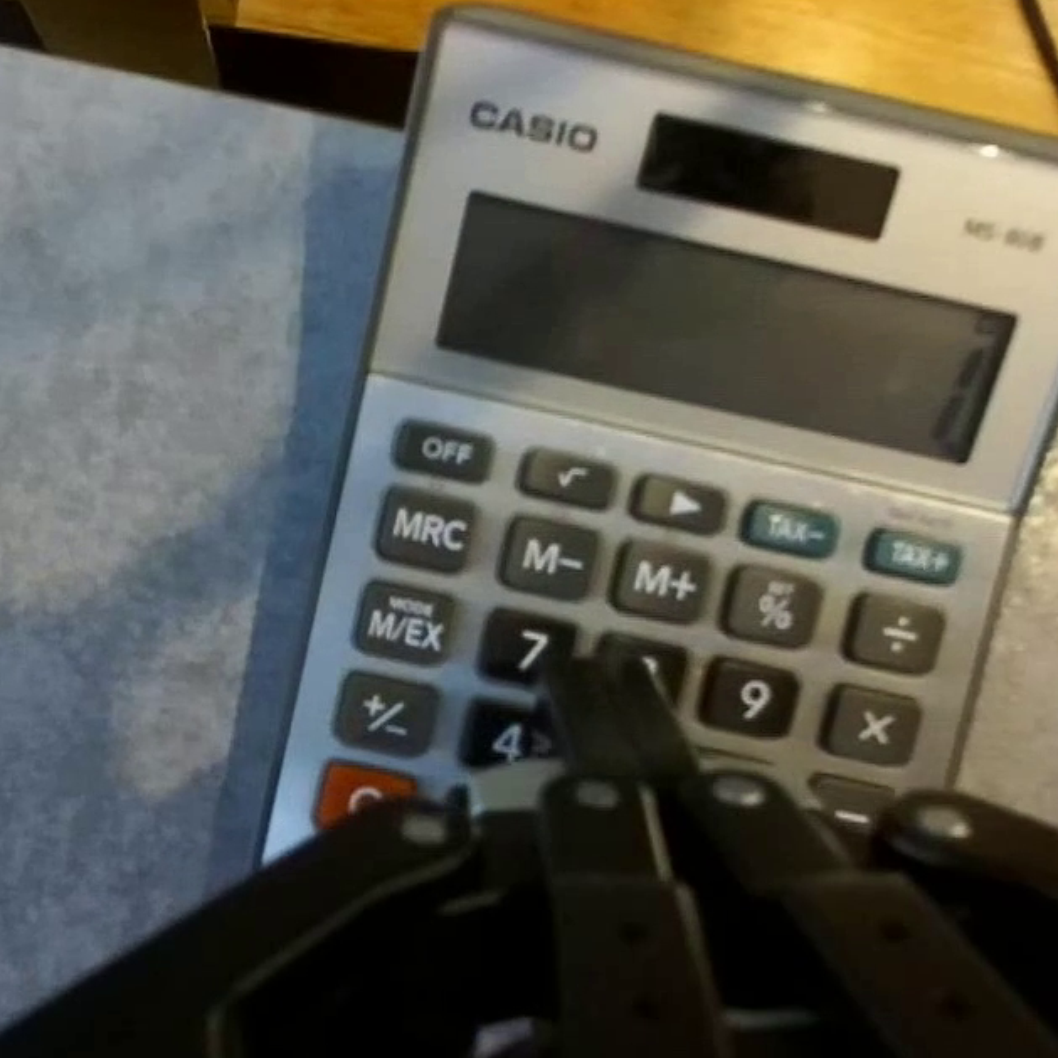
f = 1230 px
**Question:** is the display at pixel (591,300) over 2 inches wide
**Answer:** Nope.

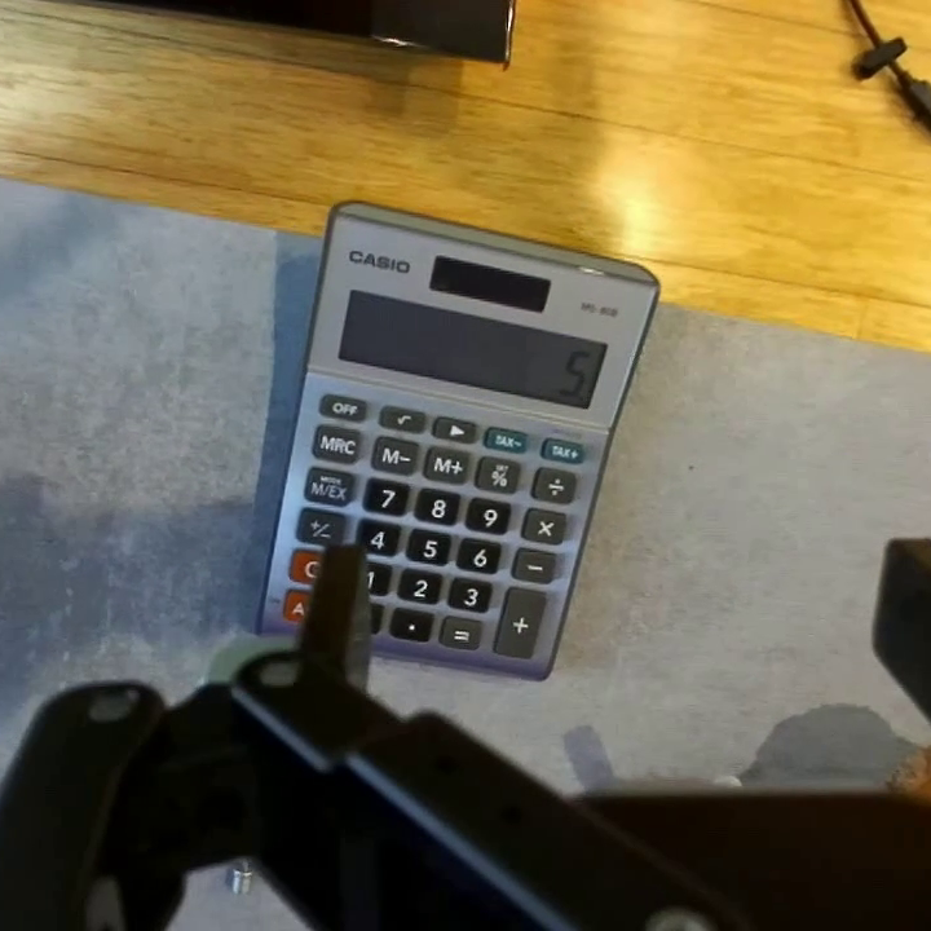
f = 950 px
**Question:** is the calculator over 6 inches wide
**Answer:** Nope.

